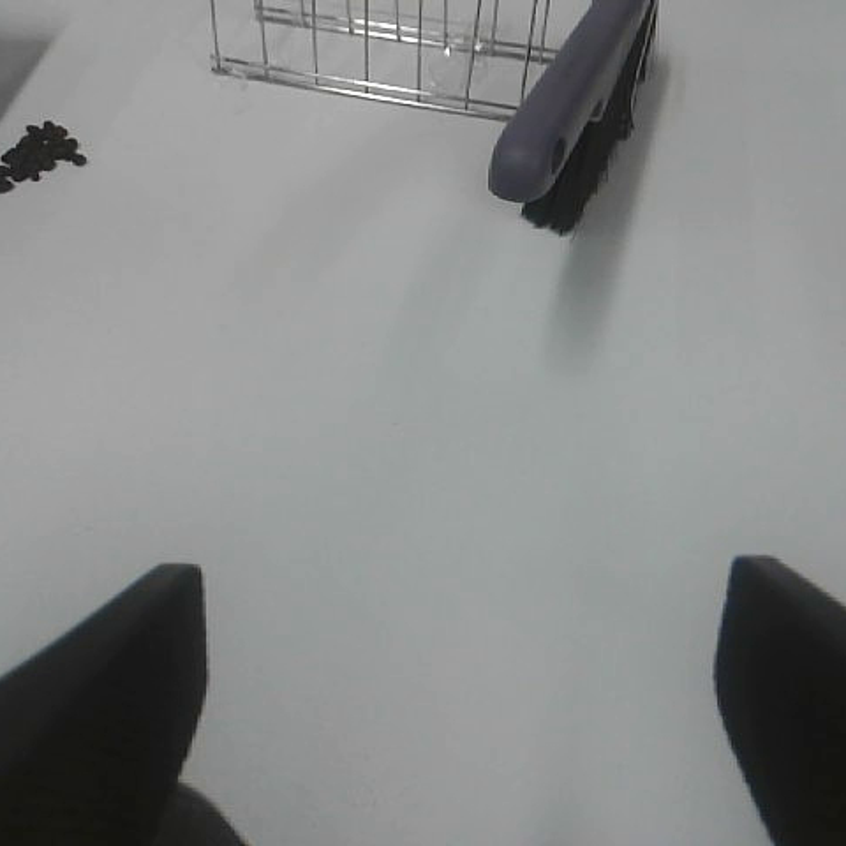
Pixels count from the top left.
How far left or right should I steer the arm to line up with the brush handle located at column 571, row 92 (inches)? Maybe 2.3 in right.
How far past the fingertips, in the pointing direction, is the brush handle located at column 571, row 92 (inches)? About 13.0 in along the axis.
